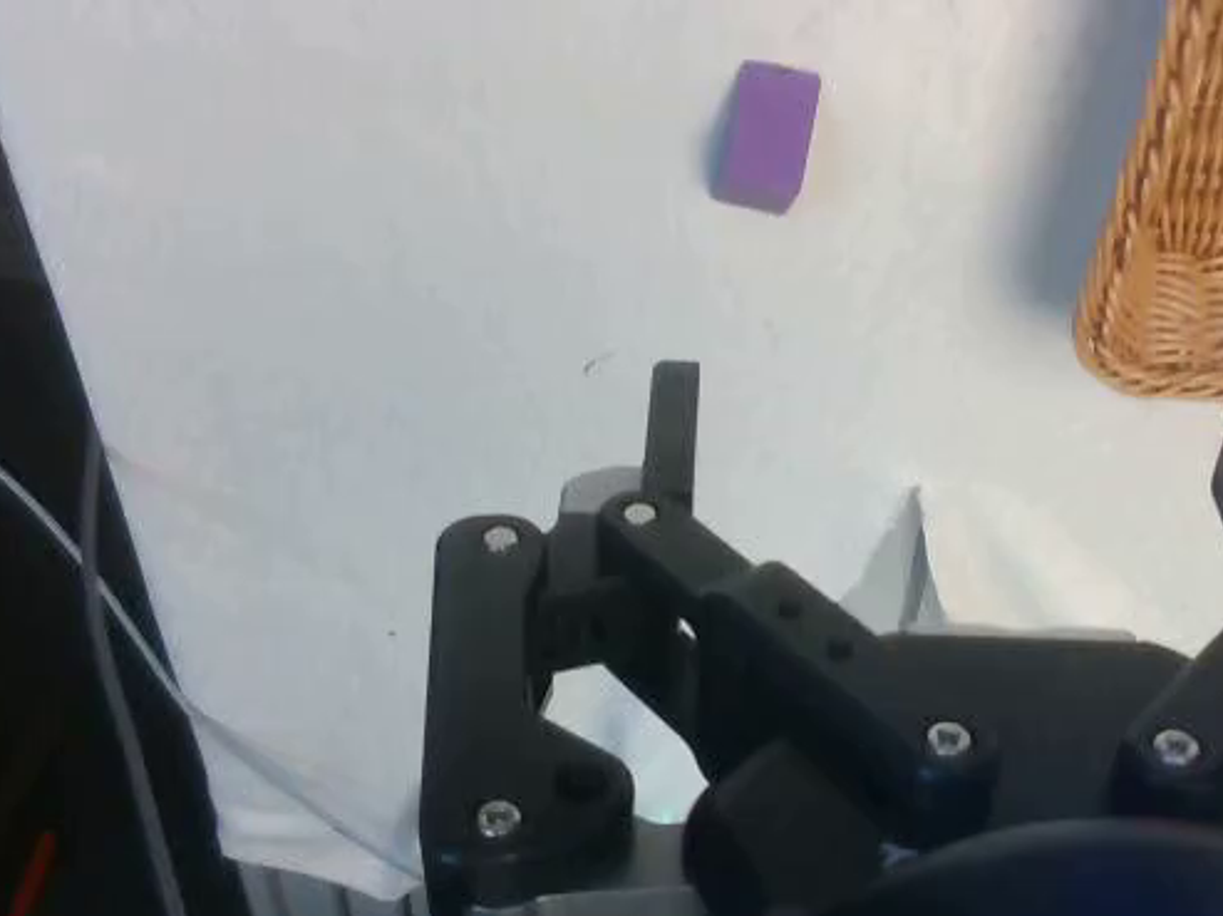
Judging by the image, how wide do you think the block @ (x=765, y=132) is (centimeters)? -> roughly 2.9 centimeters
